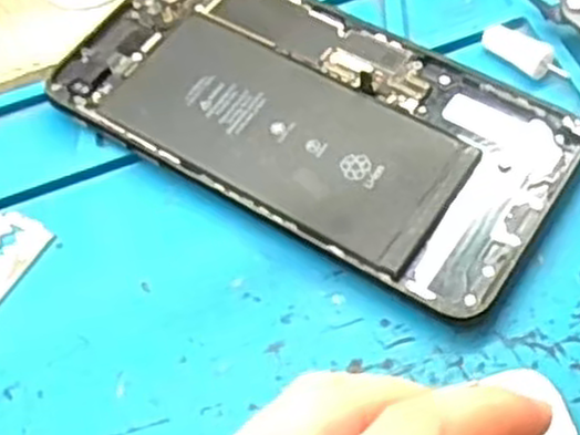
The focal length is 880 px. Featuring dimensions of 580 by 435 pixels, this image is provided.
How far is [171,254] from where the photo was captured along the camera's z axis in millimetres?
255

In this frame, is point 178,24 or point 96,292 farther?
point 178,24

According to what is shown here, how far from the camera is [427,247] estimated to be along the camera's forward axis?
0.240 meters

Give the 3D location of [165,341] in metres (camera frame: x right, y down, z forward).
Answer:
(-0.033, 0.033, 0.242)

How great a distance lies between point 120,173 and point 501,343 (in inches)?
4.83

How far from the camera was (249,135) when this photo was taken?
26.5 centimetres

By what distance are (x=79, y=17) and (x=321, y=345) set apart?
155 millimetres

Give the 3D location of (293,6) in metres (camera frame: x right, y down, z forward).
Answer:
(0.001, -0.069, 0.289)

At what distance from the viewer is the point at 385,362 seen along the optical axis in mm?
230

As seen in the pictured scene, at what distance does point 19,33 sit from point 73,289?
11.1cm

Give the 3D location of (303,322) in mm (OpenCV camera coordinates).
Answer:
(4, 28, 240)

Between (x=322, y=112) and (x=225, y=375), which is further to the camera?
(x=322, y=112)

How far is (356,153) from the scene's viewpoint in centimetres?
25.7

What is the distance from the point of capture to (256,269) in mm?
248

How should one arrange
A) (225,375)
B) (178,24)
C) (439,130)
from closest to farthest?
(225,375), (439,130), (178,24)

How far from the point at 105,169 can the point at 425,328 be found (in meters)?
0.108

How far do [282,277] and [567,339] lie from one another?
0.079 metres

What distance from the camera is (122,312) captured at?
24.8cm

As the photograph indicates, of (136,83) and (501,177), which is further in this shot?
(136,83)

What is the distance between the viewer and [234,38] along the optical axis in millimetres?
285

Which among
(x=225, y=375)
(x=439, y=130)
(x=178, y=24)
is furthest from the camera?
(x=178, y=24)

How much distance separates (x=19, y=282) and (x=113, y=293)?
0.027 m

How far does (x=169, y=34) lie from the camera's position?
0.291 meters
